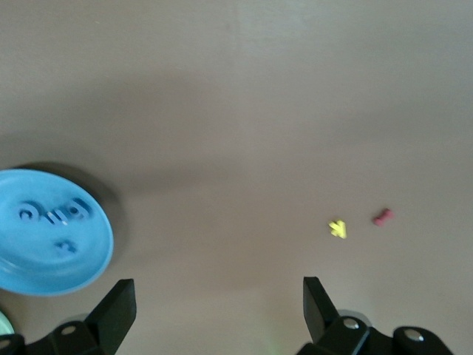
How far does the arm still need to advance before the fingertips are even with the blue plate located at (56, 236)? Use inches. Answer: Along where the gripper points, the separation between its tips and the blue plate located at (56, 236) is 9.5 inches.
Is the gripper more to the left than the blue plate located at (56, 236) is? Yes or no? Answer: no
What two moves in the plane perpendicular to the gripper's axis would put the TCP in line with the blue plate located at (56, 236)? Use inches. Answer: In the gripper's frame, pointing the fingers straight at the blue plate located at (56, 236) calls for a shift of 9.7 inches to the left and 2.0 inches down.
